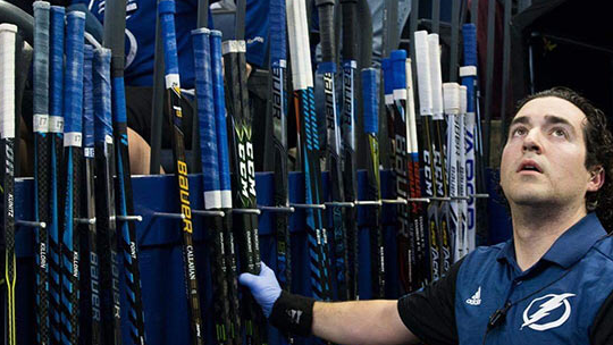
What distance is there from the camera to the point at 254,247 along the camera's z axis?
2802mm

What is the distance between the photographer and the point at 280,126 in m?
3.01

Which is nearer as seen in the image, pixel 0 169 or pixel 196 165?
pixel 0 169

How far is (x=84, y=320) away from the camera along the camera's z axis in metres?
2.48

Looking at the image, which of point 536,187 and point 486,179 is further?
point 486,179

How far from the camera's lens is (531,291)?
2445 millimetres

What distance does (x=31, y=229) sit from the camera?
7.91 feet

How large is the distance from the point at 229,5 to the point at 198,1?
1.60 meters

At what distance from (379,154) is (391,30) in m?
0.57

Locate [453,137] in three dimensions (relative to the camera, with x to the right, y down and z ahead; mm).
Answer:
(632, -149, 3770)

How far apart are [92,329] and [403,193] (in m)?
1.56

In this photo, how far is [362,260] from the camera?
12.0ft

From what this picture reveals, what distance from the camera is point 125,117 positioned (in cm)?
250

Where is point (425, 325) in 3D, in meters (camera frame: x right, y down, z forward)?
(0.39, 0.50, 2.88)

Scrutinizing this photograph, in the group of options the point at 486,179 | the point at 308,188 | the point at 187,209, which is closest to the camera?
the point at 187,209

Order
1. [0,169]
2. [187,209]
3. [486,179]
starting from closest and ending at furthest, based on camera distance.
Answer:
[0,169] < [187,209] < [486,179]

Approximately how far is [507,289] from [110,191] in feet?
3.81

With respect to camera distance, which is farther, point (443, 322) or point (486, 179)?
point (486, 179)

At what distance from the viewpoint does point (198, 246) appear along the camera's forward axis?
287 centimetres

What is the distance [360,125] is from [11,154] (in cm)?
159

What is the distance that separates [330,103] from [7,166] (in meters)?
1.31

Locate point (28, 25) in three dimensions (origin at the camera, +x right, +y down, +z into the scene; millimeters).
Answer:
(-777, -412, 2548)

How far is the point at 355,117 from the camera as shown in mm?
3452
